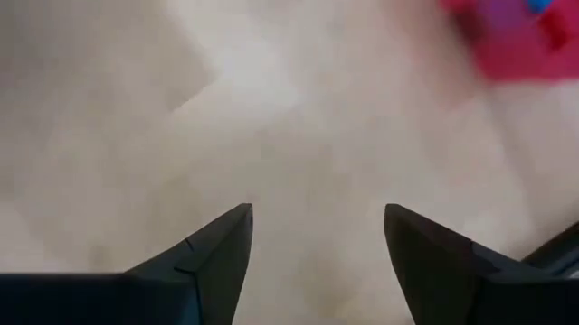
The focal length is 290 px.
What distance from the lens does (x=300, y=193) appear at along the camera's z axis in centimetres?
23.9

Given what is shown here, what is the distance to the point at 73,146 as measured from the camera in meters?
0.22

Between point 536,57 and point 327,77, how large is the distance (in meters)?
0.14

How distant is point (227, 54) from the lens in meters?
0.22

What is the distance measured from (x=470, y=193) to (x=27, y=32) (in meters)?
0.37

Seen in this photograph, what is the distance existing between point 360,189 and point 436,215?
7.1cm

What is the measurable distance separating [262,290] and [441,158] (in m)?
0.19

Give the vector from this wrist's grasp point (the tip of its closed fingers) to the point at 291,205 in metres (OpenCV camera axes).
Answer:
(-0.010, 0.015, 0.130)

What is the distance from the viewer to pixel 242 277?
0.302 feet

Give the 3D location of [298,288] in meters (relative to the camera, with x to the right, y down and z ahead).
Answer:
(0.006, 0.105, 0.247)

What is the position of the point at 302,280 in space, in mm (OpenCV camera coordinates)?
(10, 98, 246)

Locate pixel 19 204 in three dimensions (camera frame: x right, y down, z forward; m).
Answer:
(-0.209, 0.031, 0.223)

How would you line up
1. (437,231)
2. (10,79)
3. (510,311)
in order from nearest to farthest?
(510,311), (437,231), (10,79)

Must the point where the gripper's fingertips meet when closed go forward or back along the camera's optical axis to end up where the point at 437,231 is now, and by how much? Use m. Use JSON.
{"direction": "back", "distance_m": 0.028}

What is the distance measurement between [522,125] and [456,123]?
60 mm

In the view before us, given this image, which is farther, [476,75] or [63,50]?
[476,75]

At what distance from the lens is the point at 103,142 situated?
22.4cm

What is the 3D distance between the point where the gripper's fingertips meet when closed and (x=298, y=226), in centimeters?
13.6

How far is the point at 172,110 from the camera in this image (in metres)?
0.23

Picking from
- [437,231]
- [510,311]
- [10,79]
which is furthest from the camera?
[10,79]

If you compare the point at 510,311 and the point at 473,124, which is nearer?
the point at 510,311

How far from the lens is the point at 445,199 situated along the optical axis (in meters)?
0.25

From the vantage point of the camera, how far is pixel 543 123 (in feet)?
0.82

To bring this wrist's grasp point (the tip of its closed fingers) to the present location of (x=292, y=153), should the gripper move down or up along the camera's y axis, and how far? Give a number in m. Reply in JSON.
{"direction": "up", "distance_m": 0.027}

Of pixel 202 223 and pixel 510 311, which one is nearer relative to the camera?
pixel 510 311

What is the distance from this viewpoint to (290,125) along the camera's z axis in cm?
23.3
